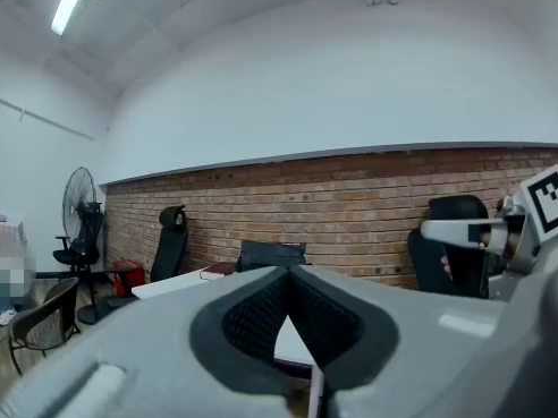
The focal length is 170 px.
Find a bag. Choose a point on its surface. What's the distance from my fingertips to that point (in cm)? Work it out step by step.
Where the fingertips would meet: at (300, 264), depth ≈ 11.0 cm
Bag: at (255, 255), depth ≈ 72.6 cm
Forward = object depth − fingertip depth = 72.6 − 11.0 = 61.6 cm
Right of the fingertips ≈ -15.5 cm
Down from the fingertips ≈ 26.0 cm
Total distance = √(forward² + right² + down²) = √(61.6² + (-15.5)² + 26.0²) = 68.6 cm
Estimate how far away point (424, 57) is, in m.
0.74
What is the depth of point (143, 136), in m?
1.42
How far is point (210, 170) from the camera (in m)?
1.22
